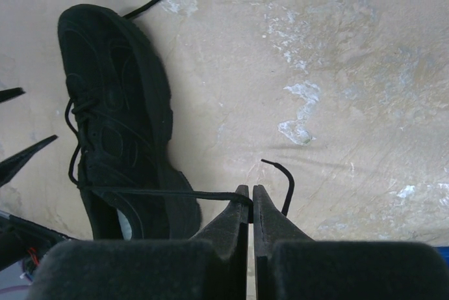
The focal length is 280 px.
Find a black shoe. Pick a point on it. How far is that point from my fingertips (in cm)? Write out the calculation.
Where the fingertips would meet: pixel (251, 189), depth ≈ 15.0 cm
Black shoe: pixel (117, 84), depth ≈ 26.1 cm
Forward = object depth - fingertip depth = 26.1 - 15.0 = 11.1 cm
Right of the fingertips ≈ -12.5 cm
Down from the fingertips ≈ -8.6 cm
Total distance = √(forward² + right² + down²) = √(11.1² + (-12.5)² + (-8.6)²) = 18.8 cm
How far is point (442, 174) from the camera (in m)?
0.232
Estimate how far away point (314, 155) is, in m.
0.269
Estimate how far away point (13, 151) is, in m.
0.469
